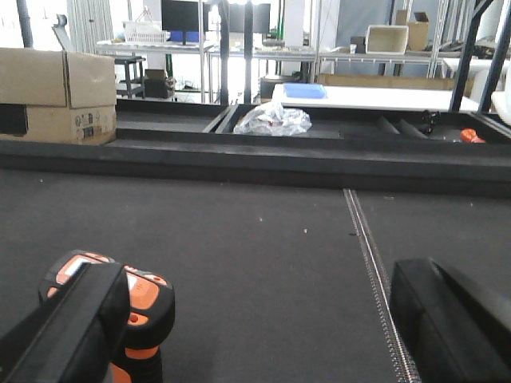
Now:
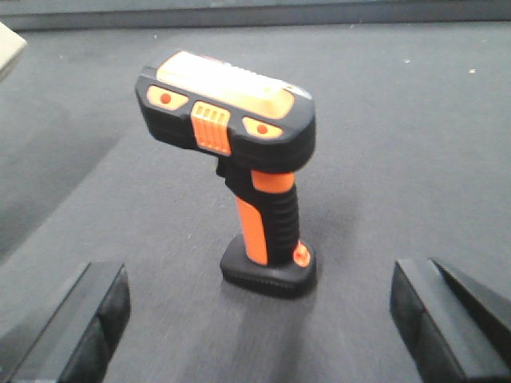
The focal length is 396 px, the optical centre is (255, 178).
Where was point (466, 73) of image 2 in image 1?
[301, 231]
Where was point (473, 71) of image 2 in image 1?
[305, 230]
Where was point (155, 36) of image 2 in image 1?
[41, 180]
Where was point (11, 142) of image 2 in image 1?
out of view
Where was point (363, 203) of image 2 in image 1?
[219, 350]
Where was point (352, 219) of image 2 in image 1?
[210, 365]
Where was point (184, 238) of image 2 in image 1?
out of view
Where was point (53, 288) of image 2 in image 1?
out of view
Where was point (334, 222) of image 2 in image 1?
[195, 369]
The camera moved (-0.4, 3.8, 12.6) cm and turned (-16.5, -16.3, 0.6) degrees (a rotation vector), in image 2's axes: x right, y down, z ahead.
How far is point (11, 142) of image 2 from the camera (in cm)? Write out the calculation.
In image 1: out of view, so can't triangulate
Depth by eye: about 57.7 cm
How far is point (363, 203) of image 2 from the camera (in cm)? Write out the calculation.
In image 1: (219, 350)
Lens distortion: small
Corrected for the turn = (219, 350) rotated by (16.5, 16.3, -0.6) degrees = (333, 227)
Shift in x = 333 - 363 = -30 px
Pixels from centre = 333 - 255 = 78 px
Depth = (focal length * move right - pixels from centre * move ahead) / shift = (396 * (-0.4) - 78 * 12.6) / (-30) = (-158.4 - 982.8) / (-30) = -1141.2 / (-30) = 38.0 cm
